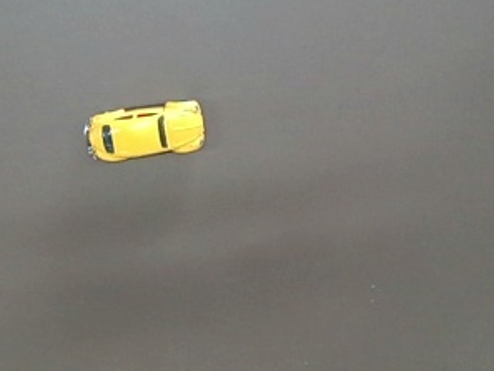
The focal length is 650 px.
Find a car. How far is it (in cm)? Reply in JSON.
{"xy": [143, 130], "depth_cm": 58.1}
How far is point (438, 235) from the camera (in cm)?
63.4
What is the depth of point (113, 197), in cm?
62.3
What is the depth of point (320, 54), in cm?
60.0
